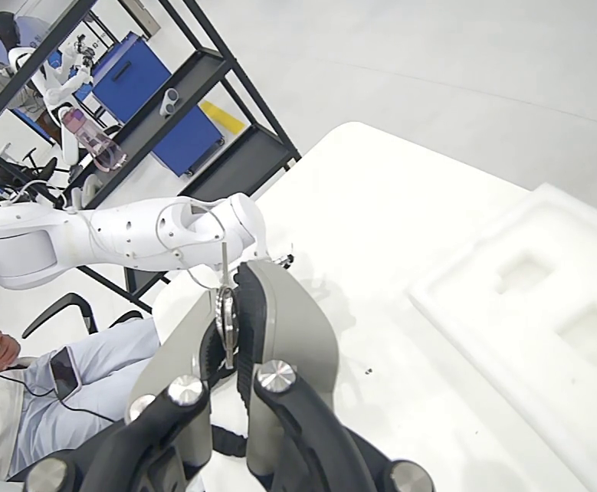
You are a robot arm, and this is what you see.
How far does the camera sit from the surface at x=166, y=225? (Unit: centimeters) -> 46.0
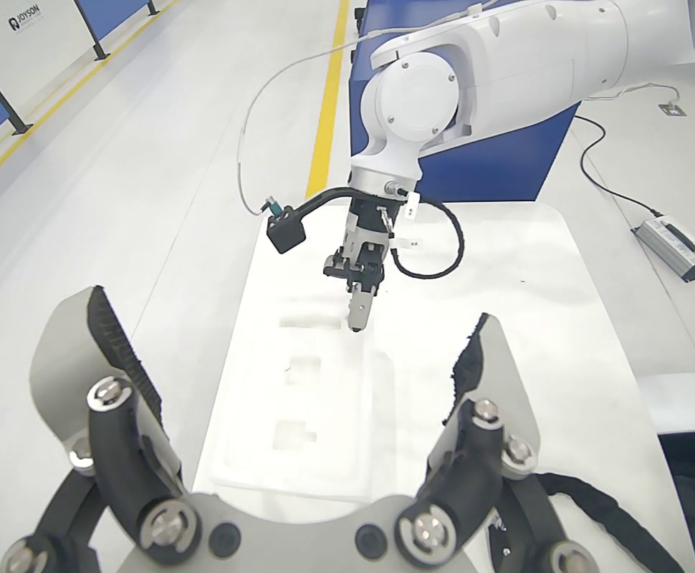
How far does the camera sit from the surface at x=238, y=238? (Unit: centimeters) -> 156.0
